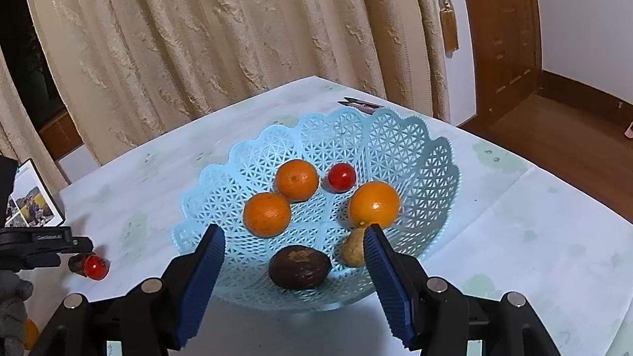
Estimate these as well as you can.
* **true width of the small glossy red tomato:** 0.03 metres.
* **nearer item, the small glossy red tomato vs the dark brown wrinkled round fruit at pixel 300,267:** The dark brown wrinkled round fruit.
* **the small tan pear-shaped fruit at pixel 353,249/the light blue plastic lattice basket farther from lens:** The light blue plastic lattice basket.
